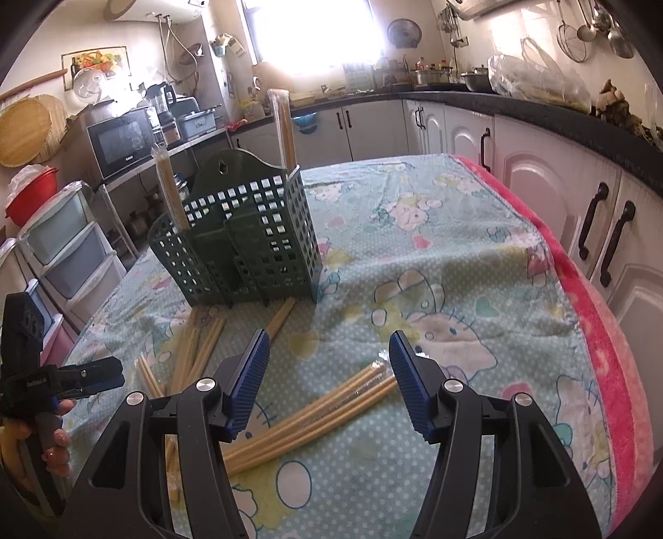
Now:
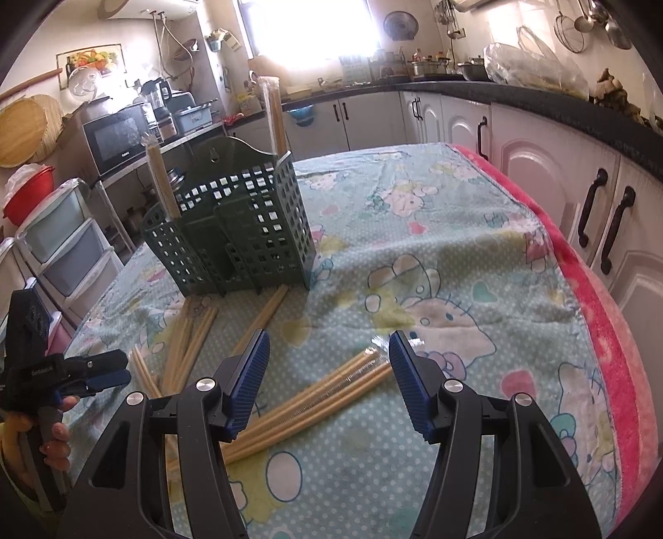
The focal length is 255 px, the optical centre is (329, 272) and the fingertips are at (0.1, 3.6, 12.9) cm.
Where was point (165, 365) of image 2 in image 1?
[173, 374]
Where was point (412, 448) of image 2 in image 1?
[417, 457]
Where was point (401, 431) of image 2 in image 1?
[406, 441]
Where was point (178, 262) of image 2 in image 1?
[186, 272]
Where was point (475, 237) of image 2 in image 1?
[478, 252]
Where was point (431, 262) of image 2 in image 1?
[435, 277]
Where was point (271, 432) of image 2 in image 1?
[281, 442]
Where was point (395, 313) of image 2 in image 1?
[400, 327]
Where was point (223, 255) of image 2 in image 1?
[230, 266]
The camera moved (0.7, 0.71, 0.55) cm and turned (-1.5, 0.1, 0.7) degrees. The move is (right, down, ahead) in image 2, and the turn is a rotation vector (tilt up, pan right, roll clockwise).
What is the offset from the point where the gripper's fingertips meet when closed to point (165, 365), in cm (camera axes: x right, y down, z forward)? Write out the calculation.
In image 1: (173, 374)
Lens distortion: too large to triangulate
Estimated depth ≈ 21.5 cm
Right of the camera ≈ -17.2 cm
Down from the camera ≈ 9.7 cm
From the fingertips = (right, down, depth) − fingertips = (-17.2, 9.7, 21.5) − (0.1, 3.6, 12.9) = (-17.3, 6.1, 8.6) cm
Would closing now pinch that exact spot? no
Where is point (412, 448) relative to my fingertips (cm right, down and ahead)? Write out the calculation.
In image 1: (417, 457)
Lens distortion: too large to triangulate
Estimated depth ≈ 12.0 cm
Right of the camera ≈ 5.0 cm
Down from the camera ≈ 10.5 cm
From the fingertips = (right, down, depth) − fingertips = (5.0, 10.5, 12.0) − (0.1, 3.6, 12.9) = (4.9, 6.9, -0.9) cm
Would closing now pinch that exact spot? no
